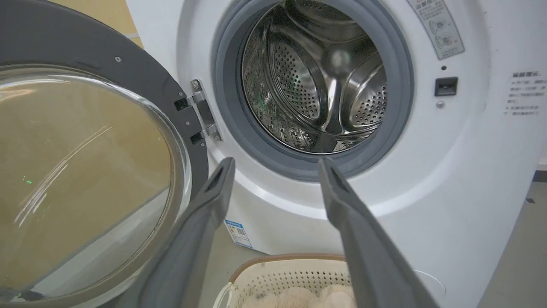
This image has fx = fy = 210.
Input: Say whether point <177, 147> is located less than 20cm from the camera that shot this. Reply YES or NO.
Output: NO
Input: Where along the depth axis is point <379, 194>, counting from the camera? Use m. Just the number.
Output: 0.358
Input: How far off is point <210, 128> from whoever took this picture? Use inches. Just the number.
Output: 18.2
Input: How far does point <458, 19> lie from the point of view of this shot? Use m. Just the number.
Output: 0.207
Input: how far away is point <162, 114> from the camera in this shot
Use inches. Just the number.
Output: 15.1
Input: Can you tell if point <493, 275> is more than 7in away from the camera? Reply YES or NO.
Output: YES
